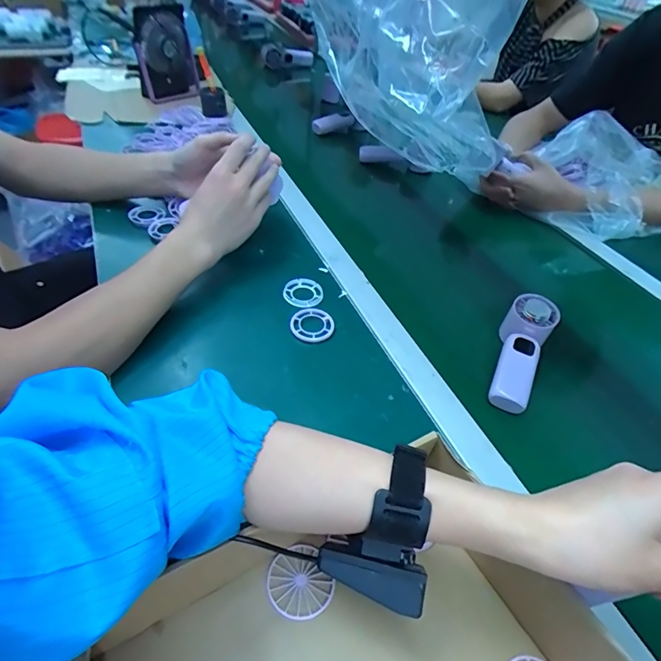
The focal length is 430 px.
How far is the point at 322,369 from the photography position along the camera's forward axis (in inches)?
19.82

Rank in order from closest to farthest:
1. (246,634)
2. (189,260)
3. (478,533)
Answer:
(478,533), (246,634), (189,260)

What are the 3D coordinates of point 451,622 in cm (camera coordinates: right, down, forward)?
(9.0, 21.8, 32.4)

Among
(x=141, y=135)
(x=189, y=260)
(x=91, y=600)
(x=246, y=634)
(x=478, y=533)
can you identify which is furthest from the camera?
(x=141, y=135)

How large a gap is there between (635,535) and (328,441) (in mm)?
182

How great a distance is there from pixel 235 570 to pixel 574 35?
4.722 ft

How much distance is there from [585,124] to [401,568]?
93.4cm

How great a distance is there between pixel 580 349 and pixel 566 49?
78.7 centimetres

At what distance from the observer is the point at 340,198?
1.241m

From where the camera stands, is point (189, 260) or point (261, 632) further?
point (189, 260)

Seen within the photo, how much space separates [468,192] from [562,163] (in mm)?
193

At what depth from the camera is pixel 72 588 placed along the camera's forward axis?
7.64 inches

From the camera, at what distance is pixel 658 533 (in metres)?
0.239

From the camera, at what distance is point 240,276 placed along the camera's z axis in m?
0.629

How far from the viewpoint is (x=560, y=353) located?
3.823 feet

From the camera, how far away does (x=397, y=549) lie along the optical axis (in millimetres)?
278

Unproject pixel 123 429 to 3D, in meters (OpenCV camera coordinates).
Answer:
(-0.108, 0.052, 0.228)

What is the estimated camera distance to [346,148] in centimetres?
115.4

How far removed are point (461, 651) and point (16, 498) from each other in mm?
303

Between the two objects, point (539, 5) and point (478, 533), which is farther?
point (539, 5)

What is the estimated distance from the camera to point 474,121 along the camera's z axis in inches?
12.72

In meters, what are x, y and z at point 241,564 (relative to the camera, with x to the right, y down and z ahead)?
(-0.068, 0.179, 0.332)

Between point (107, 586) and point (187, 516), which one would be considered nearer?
point (107, 586)
